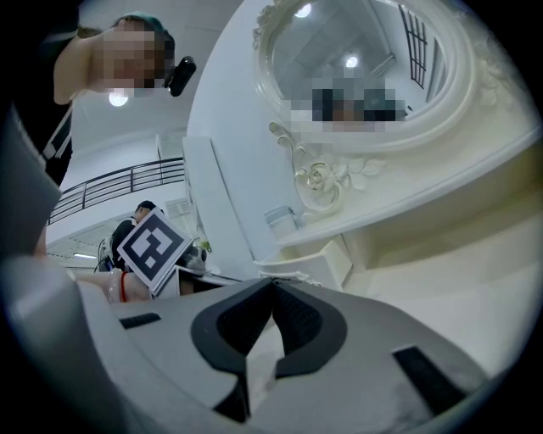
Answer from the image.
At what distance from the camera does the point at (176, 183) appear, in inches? approx. 107.2 in
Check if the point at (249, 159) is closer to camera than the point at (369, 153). no
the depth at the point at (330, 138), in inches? approx. 9.2 in
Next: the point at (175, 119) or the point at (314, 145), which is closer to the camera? the point at (314, 145)
